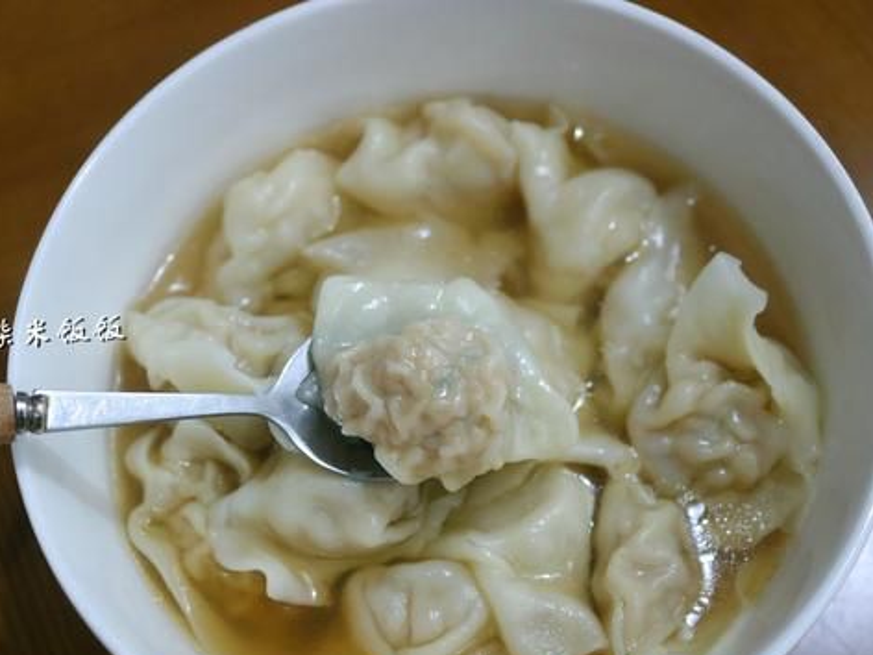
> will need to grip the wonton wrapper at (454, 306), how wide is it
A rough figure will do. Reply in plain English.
I'd say 0.04m.
